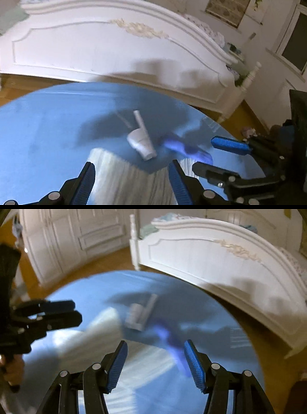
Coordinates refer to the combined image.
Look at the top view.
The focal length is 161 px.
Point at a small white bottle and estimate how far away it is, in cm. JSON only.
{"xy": [141, 140], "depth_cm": 20.6}
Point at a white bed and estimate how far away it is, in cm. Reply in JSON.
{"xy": [109, 47], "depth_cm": 81.2}
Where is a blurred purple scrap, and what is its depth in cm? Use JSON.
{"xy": [184, 148], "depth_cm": 22.8}
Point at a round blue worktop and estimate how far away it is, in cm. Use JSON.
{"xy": [14, 148], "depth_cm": 14.9}
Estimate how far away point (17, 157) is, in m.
0.145
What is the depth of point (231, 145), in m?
0.190
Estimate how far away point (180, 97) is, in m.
1.124
